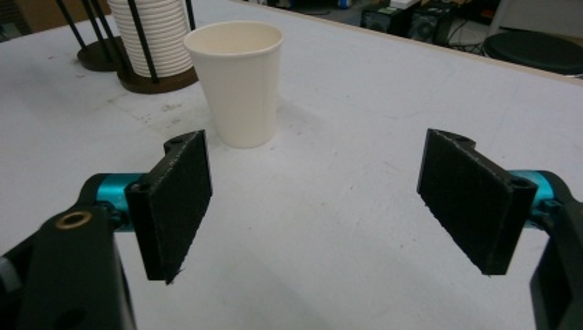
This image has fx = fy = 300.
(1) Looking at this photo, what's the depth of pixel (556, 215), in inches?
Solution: Around 2.7 inches.
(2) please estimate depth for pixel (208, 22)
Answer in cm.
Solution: Around 53.6 centimetres.
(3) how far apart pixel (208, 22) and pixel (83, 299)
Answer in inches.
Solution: Around 22.6 inches.
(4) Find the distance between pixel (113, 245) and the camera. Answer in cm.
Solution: Around 6.0 centimetres.
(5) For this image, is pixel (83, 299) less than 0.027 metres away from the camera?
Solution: No.
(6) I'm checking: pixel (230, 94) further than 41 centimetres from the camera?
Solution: No.
